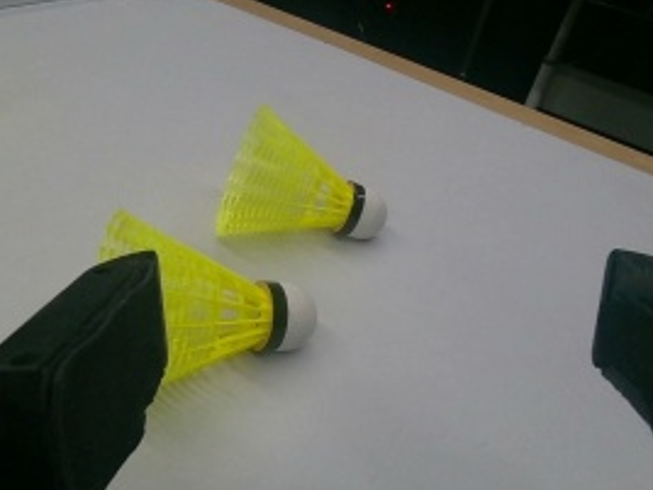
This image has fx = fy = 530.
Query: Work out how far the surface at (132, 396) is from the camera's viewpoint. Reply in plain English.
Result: The surface at (132, 396) has a depth from the camera of 3.0 in.
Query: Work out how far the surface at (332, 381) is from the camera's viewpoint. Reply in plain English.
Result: The surface at (332, 381) has a depth from the camera of 8.0 in.
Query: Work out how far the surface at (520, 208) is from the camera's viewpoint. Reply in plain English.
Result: The surface at (520, 208) has a depth from the camera of 13.0 in.
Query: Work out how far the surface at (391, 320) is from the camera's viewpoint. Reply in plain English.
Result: The surface at (391, 320) has a depth from the camera of 9.3 in.
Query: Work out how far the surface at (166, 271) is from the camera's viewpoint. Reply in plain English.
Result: The surface at (166, 271) has a depth from the camera of 6.8 in.
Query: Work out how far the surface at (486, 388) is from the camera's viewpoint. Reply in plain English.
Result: The surface at (486, 388) has a depth from the camera of 8.5 in.
